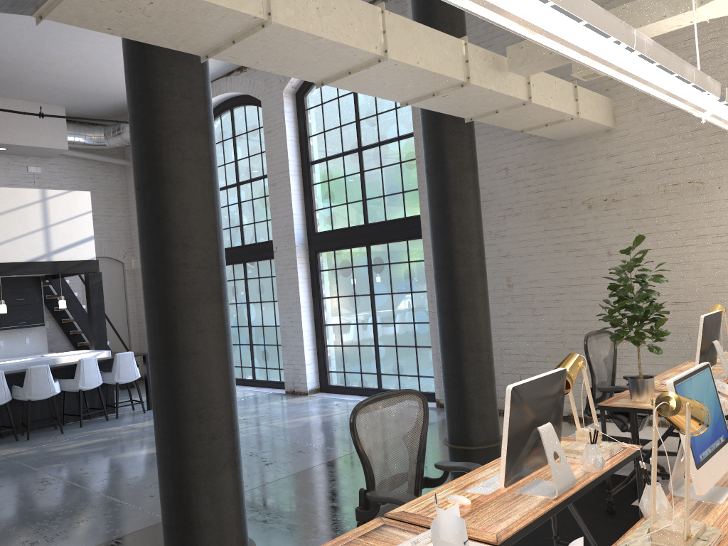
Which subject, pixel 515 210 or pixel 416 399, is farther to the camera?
pixel 515 210

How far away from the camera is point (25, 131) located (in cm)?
1126

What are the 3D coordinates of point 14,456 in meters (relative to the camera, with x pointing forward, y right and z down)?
(7.31, -4.05, 2.01)

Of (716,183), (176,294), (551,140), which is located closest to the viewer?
(176,294)

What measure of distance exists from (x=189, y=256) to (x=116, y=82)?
827 centimetres

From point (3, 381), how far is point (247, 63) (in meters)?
6.38

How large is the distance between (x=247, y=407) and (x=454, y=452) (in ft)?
13.5

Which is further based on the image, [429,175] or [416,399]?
[429,175]

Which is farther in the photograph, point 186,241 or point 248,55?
point 186,241

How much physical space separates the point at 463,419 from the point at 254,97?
6.98 meters

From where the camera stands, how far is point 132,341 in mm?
13334

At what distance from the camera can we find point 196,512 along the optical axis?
3811mm

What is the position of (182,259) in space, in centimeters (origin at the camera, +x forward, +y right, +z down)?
(382, -110, -14)

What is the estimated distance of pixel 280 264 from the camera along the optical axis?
1006cm

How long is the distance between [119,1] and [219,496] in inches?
109

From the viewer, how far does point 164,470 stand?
12.7ft

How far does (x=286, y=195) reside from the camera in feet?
32.4

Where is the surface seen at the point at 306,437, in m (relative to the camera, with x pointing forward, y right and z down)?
(7.03, -0.65, 1.73)

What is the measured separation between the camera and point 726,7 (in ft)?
12.2

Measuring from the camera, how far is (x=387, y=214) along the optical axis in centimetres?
889

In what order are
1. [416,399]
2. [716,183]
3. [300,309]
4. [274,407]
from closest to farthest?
[416,399], [716,183], [274,407], [300,309]

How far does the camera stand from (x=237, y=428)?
13.3ft

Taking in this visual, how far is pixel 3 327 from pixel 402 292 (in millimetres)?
7119
